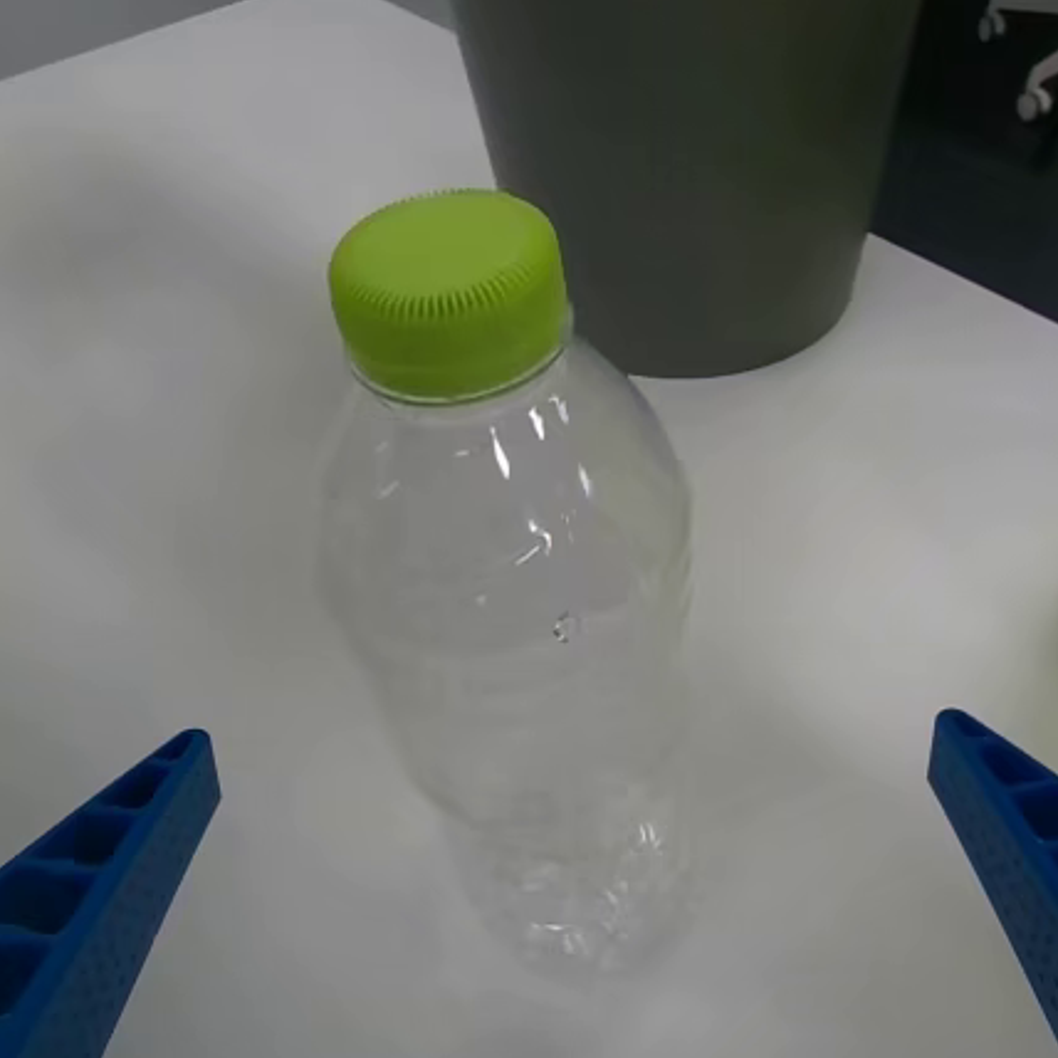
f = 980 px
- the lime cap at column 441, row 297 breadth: 3.0 cm
